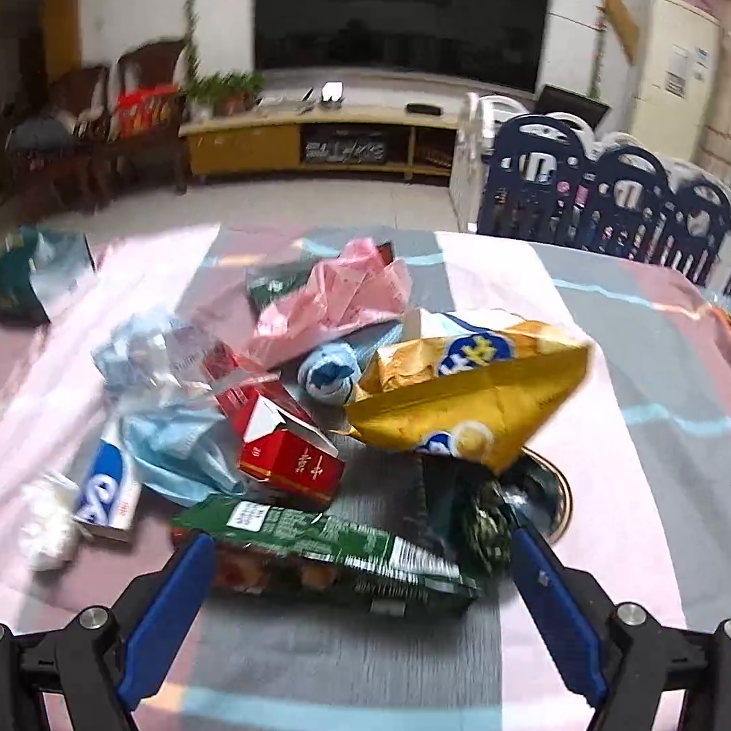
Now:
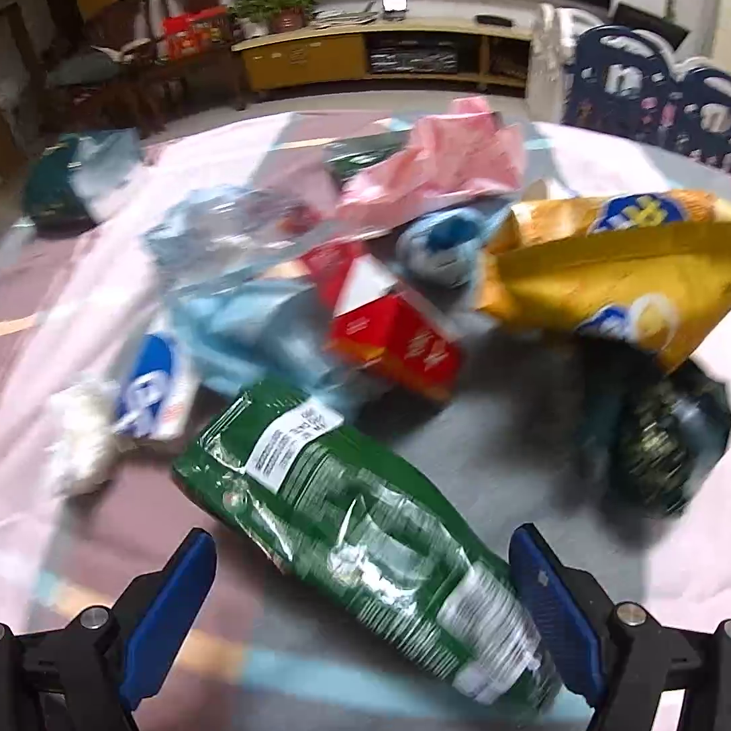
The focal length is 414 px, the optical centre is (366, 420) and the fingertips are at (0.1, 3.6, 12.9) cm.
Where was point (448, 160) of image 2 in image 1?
[340, 298]
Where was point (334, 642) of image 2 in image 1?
[256, 680]
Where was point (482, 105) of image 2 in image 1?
[370, 246]
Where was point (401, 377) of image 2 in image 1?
[289, 489]
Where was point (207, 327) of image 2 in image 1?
[150, 445]
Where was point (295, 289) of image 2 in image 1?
[215, 419]
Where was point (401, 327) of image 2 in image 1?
[287, 454]
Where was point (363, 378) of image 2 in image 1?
[265, 488]
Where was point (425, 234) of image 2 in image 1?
[313, 373]
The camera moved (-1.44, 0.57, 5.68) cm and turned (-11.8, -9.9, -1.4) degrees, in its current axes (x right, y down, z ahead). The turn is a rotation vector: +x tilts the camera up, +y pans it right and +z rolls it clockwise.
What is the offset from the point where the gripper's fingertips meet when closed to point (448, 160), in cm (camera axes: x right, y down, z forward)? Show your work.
In image 1: (340, 298)
Lens distortion: too large to triangulate
Depth by eye ≈ 18.6 cm
Right of the camera ≈ 4.4 cm
Down from the camera ≈ -13.8 cm
Offset = (right, down, depth) - fingertips = (4.4, -13.8, 18.6) - (0.1, 3.6, 12.9) = (4.3, -17.4, 5.7) cm
Is that point where the fingertips would close? no
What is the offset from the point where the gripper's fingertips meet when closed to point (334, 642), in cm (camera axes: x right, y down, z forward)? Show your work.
In image 1: (256, 680)
Lens distortion: too large to triangulate
Depth by eye ≈ 13.5 cm
Right of the camera ≈ -1.1 cm
Down from the camera ≈ 8.1 cm
Offset = (right, down, depth) - fingertips = (-1.1, 8.1, 13.5) - (0.1, 3.6, 12.9) = (-1.2, 4.5, 0.6) cm
Is that point where the fingertips would close? no
